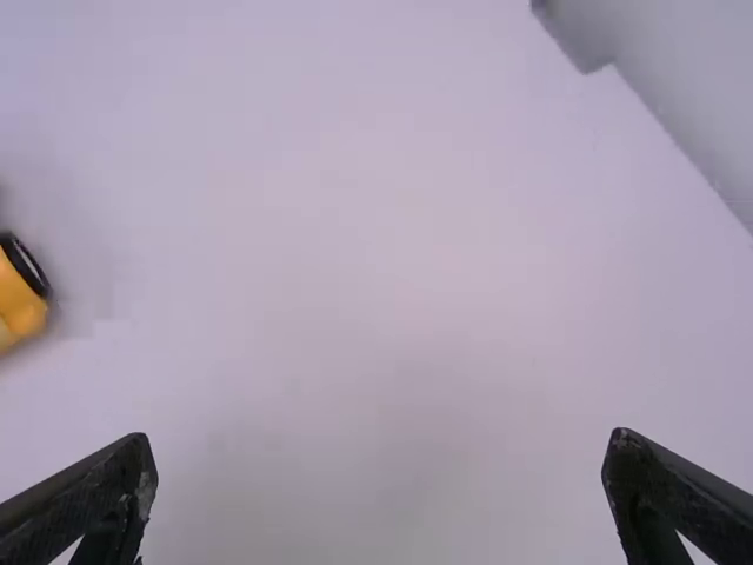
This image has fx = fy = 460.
Measured from the fingertips, the black wheel at (24, 261) is 14 centimeters away.
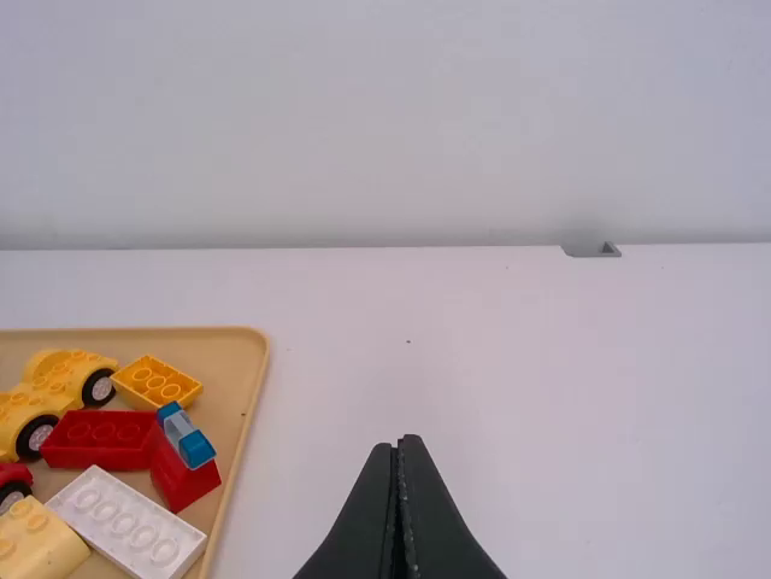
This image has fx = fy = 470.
Measured from the fingertips, the red brick at (103, 437) is 28 centimeters away.
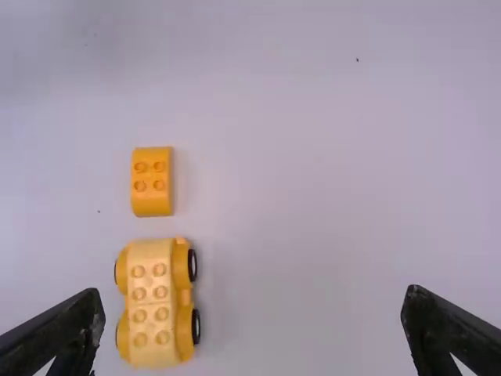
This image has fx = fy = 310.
Measured from the fingertips, the car at (153, 302) is 15 centimeters away.
